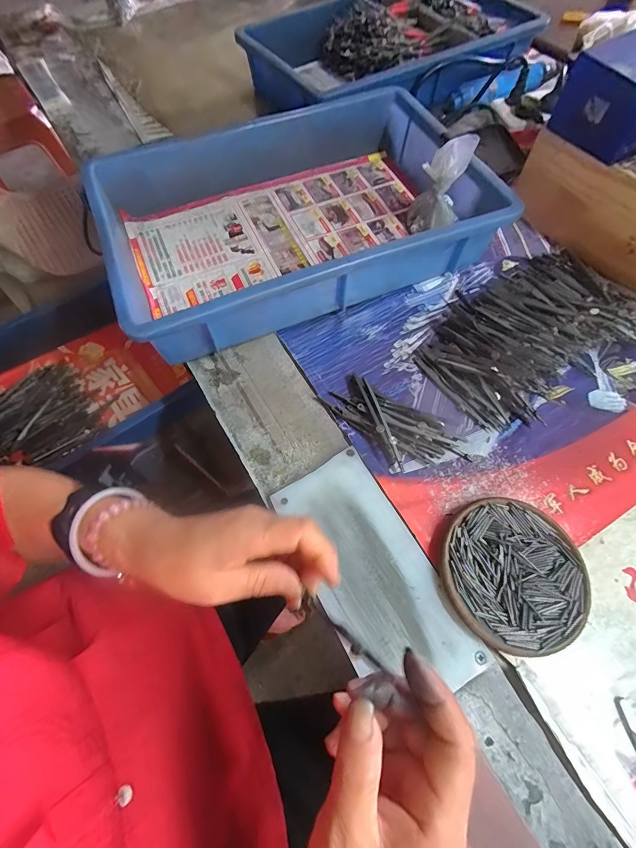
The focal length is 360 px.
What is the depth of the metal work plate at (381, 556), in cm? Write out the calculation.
Opposite edges: (309, 473), (455, 692)
Real size: about 21.9 cm
Size in pixels = sqrt((455 - 309)^2 + (692 - 473)^2) = 263 px
Distance = focal length * real size / size in pixels = 360 * 21.9 / 263 = 30.0 cm
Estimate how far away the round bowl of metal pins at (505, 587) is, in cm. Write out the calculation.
Opposite edges: (515, 499), (515, 656)
Real size: about 12.9 cm
Size in pixels = 656 - 499 = 157 px
Distance = focal length * real size / size in pixels = 360 * 12.9 / 157 = 29.6 cm
